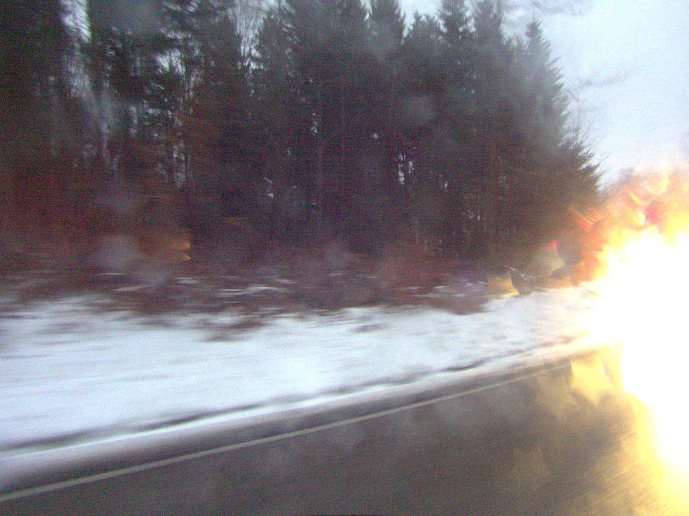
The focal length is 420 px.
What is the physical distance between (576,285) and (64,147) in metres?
22.9

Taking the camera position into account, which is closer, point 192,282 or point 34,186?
point 192,282

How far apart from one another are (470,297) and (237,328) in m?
6.15

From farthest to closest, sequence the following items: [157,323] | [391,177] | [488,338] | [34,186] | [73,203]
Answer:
[391,177]
[73,203]
[34,186]
[488,338]
[157,323]

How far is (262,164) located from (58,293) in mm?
11406

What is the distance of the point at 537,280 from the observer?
18401mm

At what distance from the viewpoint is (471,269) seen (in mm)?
22314

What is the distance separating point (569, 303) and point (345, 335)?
839 centimetres

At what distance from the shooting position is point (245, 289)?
11.9 metres

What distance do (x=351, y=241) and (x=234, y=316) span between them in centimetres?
2442

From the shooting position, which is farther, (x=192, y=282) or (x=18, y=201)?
(x=18, y=201)

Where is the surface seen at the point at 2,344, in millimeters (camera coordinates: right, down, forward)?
(-5119, 1242, 6399)

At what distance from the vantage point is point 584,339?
30.6 feet

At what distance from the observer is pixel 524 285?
53.8 feet

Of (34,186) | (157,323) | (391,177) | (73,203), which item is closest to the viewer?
(157,323)

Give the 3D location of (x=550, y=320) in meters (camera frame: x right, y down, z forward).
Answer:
(5.57, 1.61, 11.35)

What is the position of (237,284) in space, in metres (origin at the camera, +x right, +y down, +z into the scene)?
(-3.06, 0.71, 12.14)

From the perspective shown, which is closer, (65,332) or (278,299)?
(65,332)

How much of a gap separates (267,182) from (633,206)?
16.6 meters

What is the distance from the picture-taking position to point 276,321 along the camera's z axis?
10603 millimetres

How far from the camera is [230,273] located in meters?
13.2

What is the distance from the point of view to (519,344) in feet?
30.8

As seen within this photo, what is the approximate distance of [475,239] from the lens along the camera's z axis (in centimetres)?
2235
